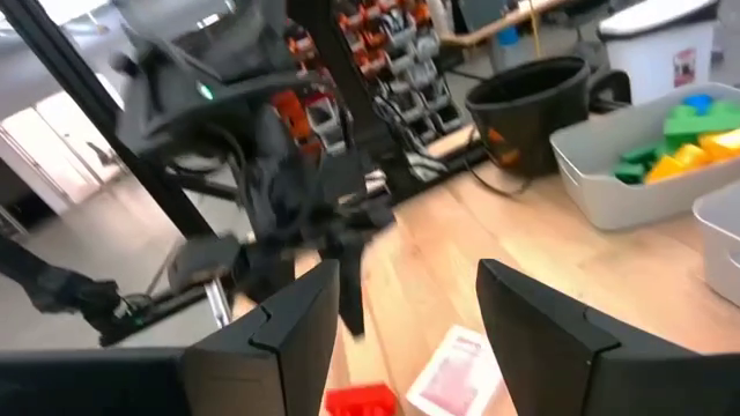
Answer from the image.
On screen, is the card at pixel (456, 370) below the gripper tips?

Yes.

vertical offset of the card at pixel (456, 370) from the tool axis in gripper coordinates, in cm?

Move 20.6 cm down.

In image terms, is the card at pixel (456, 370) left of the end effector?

No

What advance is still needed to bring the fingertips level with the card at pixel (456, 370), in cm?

Something like 17.7 cm.

